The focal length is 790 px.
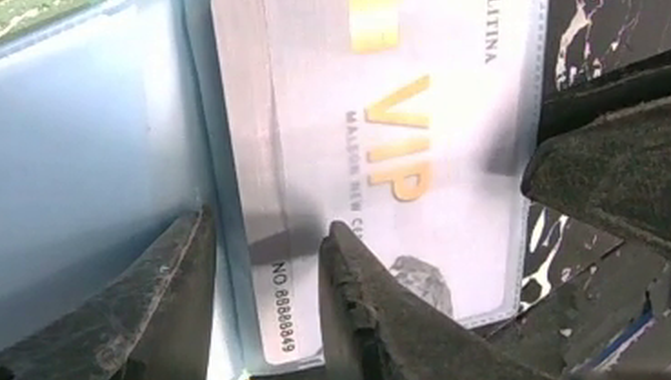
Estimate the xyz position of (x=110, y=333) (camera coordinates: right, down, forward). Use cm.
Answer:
(-2.5, 1.6, 8.8)

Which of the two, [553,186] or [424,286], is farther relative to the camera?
[424,286]

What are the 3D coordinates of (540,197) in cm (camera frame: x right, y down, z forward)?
(3.7, 0.1, 14.8)

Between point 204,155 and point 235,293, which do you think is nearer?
point 204,155

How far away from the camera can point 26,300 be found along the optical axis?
4.82 inches

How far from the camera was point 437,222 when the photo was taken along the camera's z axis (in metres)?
0.159

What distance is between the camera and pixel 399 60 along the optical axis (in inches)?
5.34

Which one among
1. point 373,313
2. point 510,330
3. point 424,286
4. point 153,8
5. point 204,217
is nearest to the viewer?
point 373,313

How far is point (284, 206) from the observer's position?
146 millimetres

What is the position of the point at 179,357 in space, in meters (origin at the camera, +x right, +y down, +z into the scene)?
(-0.021, 0.022, 0.105)

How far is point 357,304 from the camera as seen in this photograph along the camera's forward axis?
3.96 inches

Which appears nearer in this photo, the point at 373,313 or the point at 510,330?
the point at 373,313

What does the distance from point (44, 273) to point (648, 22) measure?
0.720 ft

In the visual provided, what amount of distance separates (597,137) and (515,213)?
0.097 ft

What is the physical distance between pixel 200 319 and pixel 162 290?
0.030 meters

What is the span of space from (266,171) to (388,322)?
54 mm

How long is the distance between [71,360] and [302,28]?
6.9 centimetres

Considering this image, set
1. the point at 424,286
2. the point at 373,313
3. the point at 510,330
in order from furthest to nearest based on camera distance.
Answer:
the point at 510,330 → the point at 424,286 → the point at 373,313

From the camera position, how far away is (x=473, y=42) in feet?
0.452

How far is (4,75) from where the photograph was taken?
10.6cm

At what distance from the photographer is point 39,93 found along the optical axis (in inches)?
4.34

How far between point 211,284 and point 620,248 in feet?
0.798

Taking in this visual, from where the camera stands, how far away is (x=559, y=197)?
0.148m
